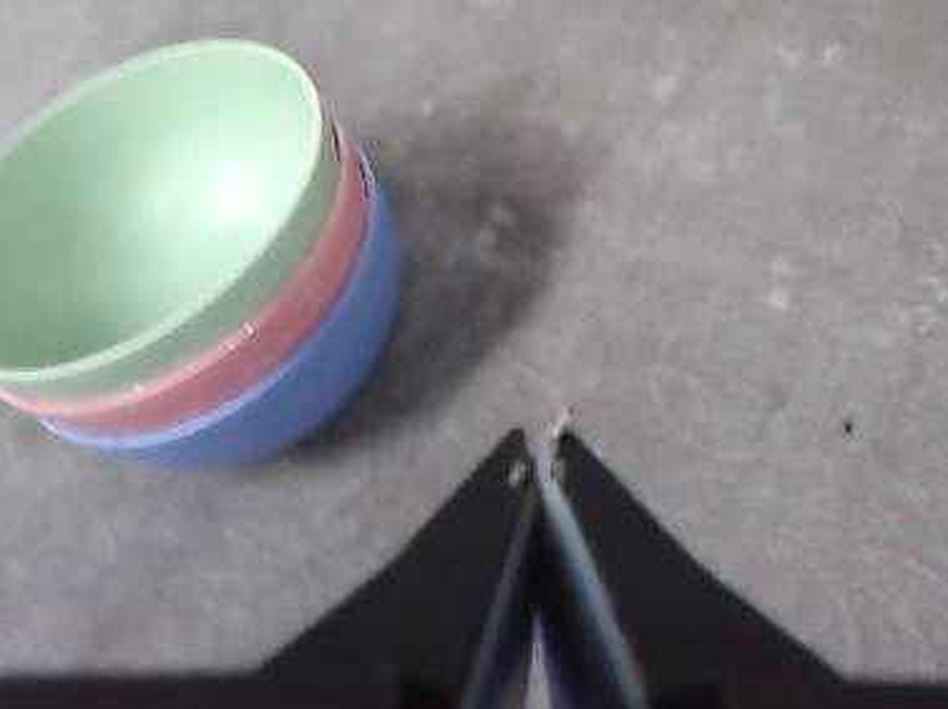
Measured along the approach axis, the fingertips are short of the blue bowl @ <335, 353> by 24 centimetres.
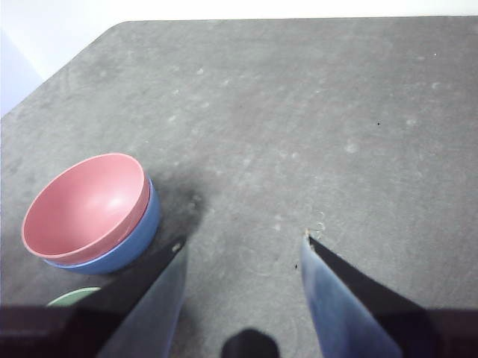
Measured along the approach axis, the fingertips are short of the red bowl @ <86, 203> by 30 centimetres.
